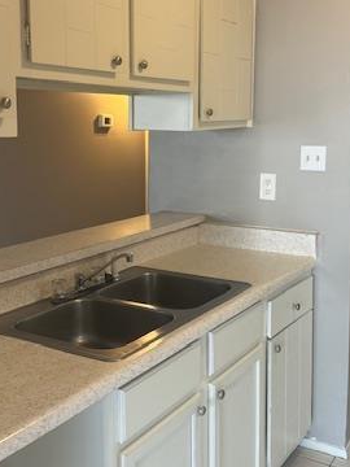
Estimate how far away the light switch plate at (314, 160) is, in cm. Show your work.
Opposite edges: (299, 158), (326, 158)
Real size ≈ 11.6 cm
Apparent size = 326 - 299 = 27 px
Focal length ≈ 590 px
Distance from the camera = focal length * real size / apparent size = 590 * 11.6 / 27 = 253.5 cm
